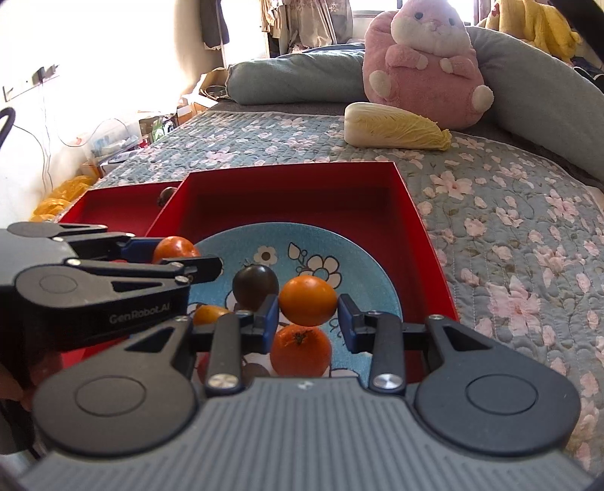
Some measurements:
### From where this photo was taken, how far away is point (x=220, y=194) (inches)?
I'd estimate 12.4 inches.

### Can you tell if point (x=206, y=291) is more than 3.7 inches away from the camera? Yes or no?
yes

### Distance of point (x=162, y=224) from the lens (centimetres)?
It's 24.3 centimetres away.

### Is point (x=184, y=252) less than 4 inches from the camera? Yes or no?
no

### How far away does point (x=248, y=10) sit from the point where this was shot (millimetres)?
1928 millimetres, roughly.

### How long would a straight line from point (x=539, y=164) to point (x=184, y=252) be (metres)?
0.615 metres

